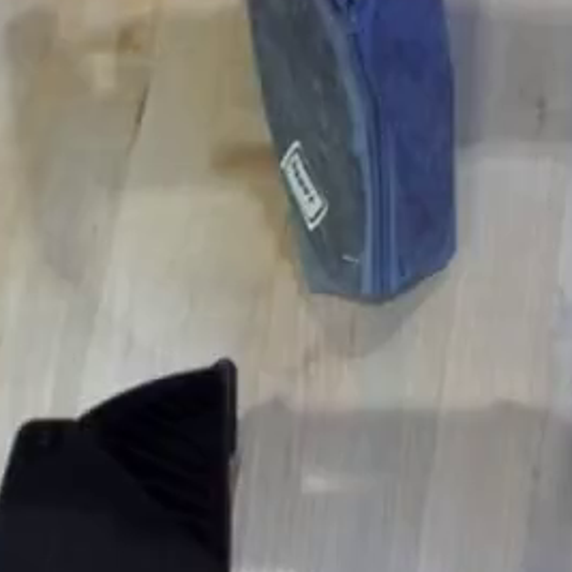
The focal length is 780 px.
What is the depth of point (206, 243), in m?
0.413
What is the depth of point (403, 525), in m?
0.370
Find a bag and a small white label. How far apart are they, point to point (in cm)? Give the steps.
Bag: at (345, 5), depth ≈ 31.6 cm
Small white label: at (309, 196), depth ≈ 37.4 cm
Gap in the image plane ≈ 6.7 cm
Depth gap = 37.4 − 31.6 = 5.8 cm
Total distance = √(gap in the image plane² + depth gap²) = √(6.7² + 5.8²) = 8.9 cm
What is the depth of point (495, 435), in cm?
37.1
